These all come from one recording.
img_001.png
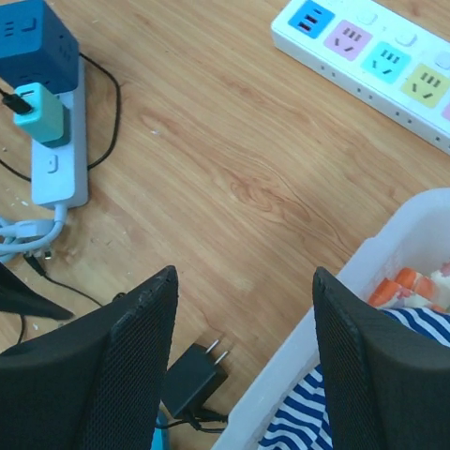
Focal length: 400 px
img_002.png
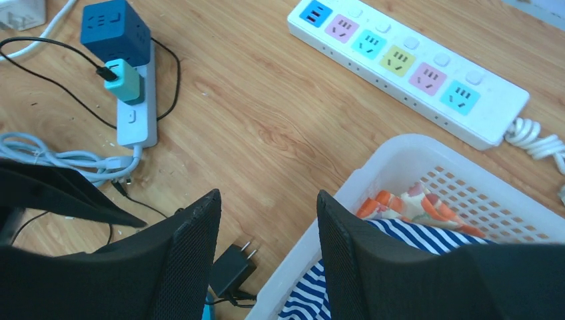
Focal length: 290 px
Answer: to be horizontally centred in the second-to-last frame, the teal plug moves right.
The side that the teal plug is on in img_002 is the left.
